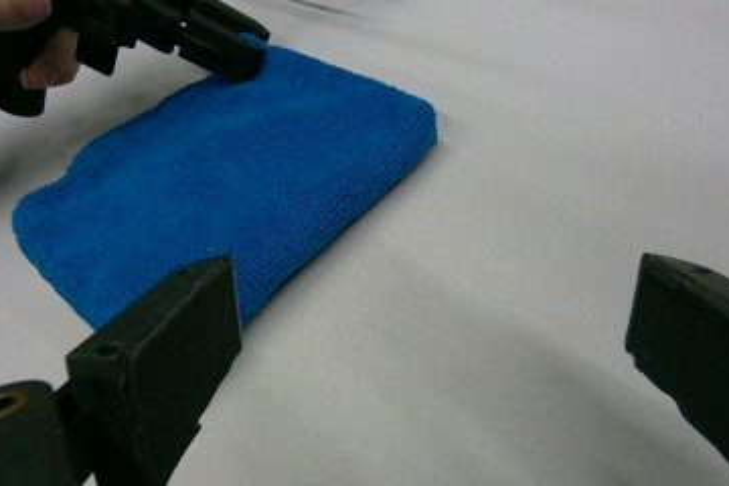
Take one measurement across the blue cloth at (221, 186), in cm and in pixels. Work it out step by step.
Actual size ≈ 15.7 cm
Edge pixels: (76, 309), (355, 75)
Size in the image = √((355 - 76)² + (309 - 75)²) = 364 px
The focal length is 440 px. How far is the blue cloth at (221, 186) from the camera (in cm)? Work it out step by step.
Depth = focal length × actual size / size in the image = 440 × 15.7 / 364 = 19.0 cm
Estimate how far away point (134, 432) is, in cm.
6.0
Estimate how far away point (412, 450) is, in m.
0.125
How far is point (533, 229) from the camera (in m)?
0.157
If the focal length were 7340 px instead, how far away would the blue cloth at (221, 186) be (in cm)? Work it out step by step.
Depth = focal length × actual size / size in the image = 7340 × 15.7 / 364 = 316.6 cm
